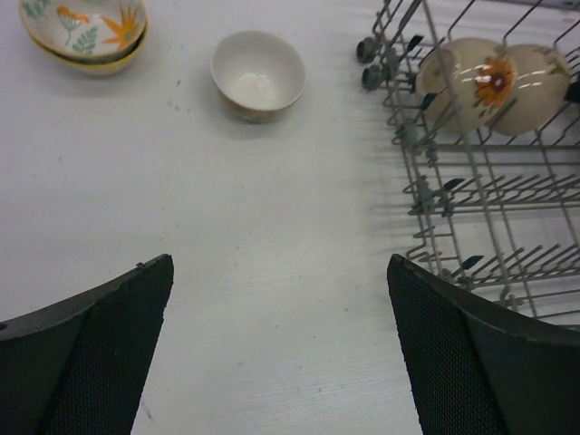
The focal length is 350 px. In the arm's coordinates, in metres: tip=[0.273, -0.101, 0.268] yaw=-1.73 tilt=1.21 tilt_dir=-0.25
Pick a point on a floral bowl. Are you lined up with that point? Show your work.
Floral bowl: at (480, 68)
Where the gripper would land, going straight down: (231, 323)
Gap right in the image ≈ 0.246 m
Gap up in the image ≈ 0.266 m
Image right, in the arm's axes = (cos(yaw), sin(yaw)) = (cos(-1.73), sin(-1.73)) = (-0.159, -0.987)
Image up, in the arm's axes = (-sin(yaw), cos(yaw)) = (0.987, -0.159)
Move = gap right × image right + gap up × image up = 0.246 × (-0.159, -0.987) + 0.266 × (0.987, -0.159) = (0.223, -0.285) m
Goal = tip + move = (0.273, -0.101) + (0.223, -0.285) = (0.496, -0.386) m
Length of the move = √(0.223² + (-0.285)²) = 0.362 m
Lined up (within 0.02 m)? 0.362 ≥ 0.02, so no
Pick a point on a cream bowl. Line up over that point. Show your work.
Cream bowl: at (542, 81)
Where the gripper would land, going straight down: (231, 323)
Gap right in the image ≈ 0.336 m
Gap up in the image ≈ 0.270 m
Image right, in the arm's axes = (cos(yaw), sin(yaw)) = (cos(-1.73), sin(-1.73)) = (-0.159, -0.987)
Image up, in the arm's axes = (-sin(yaw), cos(yaw)) = (0.987, -0.159)
Move = gap right × image right + gap up × image up = 0.336 × (-0.159, -0.987) + 0.270 × (0.987, -0.159) = (0.213, -0.375) m
Goal = tip + move = (0.273, -0.101) + (0.213, -0.375) = (0.486, -0.476) m
Length of the move = √(0.213² + (-0.375)²) = 0.431 m
Lined up already (within 0.02 m)? 0.431 ≥ 0.02, so no
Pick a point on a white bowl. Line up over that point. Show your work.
White bowl: at (258, 72)
Where the gripper would land, going straight down: (231, 323)
Gap right in the image ≈ 0.014 m
Gap up in the image ≈ 0.323 m
Image right, in the arm's axes = (cos(yaw), sin(yaw)) = (cos(-1.73), sin(-1.73)) = (-0.159, -0.987)
Image up, in the arm's axes = (-sin(yaw), cos(yaw)) = (0.987, -0.159)
Move = gap right × image right + gap up × image up = 0.014 × (-0.159, -0.987) + 0.323 × (0.987, -0.159) = (0.317, -0.065) m
Goal = tip + move = (0.273, -0.101) + (0.317, -0.065) = (0.590, -0.166) m
Length of the move = √(0.317² + (-0.065)²) = 0.324 m
Lined up already (within 0.02 m)? 0.324 ≥ 0.02, so no
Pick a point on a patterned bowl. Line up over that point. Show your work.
Patterned bowl: at (100, 31)
Where the gripper would land, going straight down: (231, 323)
Gap right in the image ≈ -0.180 m
Gap up in the image ≈ 0.330 m
Image right, in the arm's axes = (cos(yaw), sin(yaw)) = (cos(-1.73), sin(-1.73)) = (-0.159, -0.987)
Image up, in the arm's axes = (-sin(yaw), cos(yaw)) = (0.987, -0.159)
Move = gap right × image right + gap up × image up = -0.180 × (-0.159, -0.987) + 0.330 × (0.987, -0.159) = (0.354, 0.125) m
Goal = tip + move = (0.273, -0.101) + (0.354, 0.125) = (0.627, 0.024) m
Length of the move = √(0.354² + 0.125²) = 0.375 m
Lined up already (within 0.02 m)? 0.375 ≥ 0.02, so no
